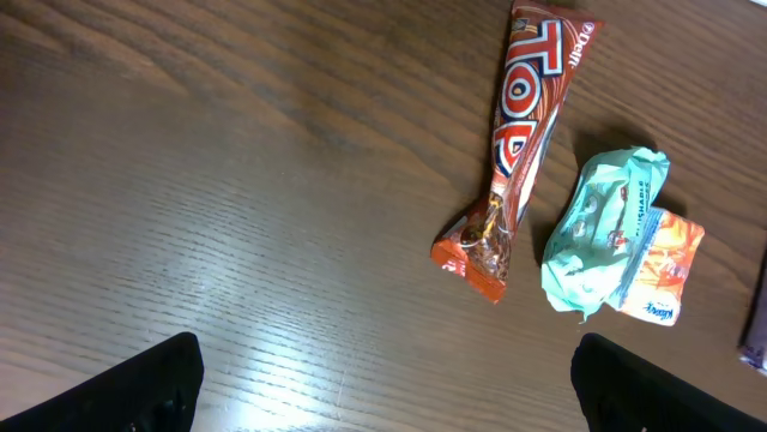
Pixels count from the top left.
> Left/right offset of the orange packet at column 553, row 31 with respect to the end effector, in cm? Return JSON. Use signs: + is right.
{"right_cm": 9.3}
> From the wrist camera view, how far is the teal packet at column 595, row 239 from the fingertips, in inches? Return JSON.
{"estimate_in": 7.9}
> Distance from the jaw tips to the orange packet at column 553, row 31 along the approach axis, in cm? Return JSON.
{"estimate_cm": 16.8}
